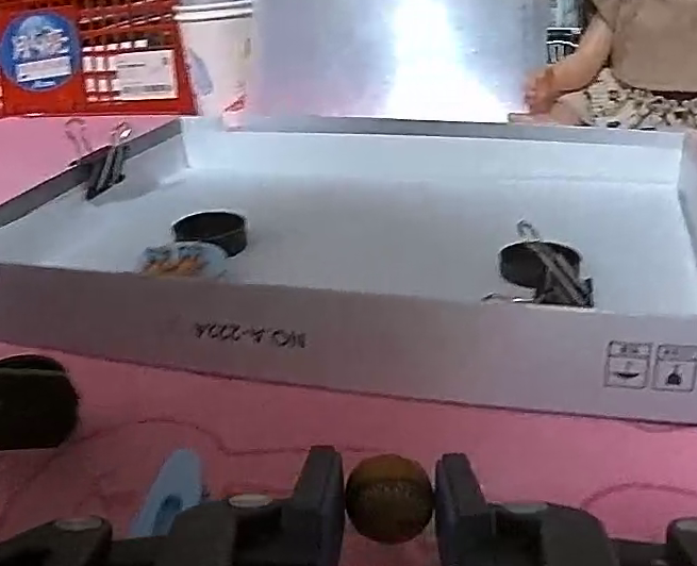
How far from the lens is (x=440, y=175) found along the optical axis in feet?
1.422

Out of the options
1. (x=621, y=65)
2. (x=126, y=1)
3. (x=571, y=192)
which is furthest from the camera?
(x=126, y=1)

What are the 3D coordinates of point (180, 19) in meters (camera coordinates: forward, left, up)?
(0.589, 0.133, 0.205)

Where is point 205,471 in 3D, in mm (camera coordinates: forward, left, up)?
(214, 40, -52)

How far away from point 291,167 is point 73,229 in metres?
0.139

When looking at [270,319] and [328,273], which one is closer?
[270,319]

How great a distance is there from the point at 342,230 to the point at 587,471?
0.196 meters

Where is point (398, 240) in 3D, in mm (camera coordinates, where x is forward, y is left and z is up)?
(357, -22, 19)

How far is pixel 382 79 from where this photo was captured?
575 millimetres

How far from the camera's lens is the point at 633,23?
20.03 inches

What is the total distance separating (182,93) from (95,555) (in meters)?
0.639

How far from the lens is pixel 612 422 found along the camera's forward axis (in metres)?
0.222

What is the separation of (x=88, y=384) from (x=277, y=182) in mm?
210

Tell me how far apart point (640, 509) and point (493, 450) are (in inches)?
1.78

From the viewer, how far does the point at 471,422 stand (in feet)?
0.745

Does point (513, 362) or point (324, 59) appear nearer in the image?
point (513, 362)

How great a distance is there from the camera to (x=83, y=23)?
2.253ft

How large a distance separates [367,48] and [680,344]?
0.424 meters

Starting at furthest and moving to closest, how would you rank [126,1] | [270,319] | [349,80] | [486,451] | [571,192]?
[126,1]
[349,80]
[571,192]
[270,319]
[486,451]

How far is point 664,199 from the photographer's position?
0.387 meters

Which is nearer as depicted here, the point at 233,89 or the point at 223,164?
the point at 223,164

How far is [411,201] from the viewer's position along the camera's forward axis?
399mm

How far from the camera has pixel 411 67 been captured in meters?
0.570
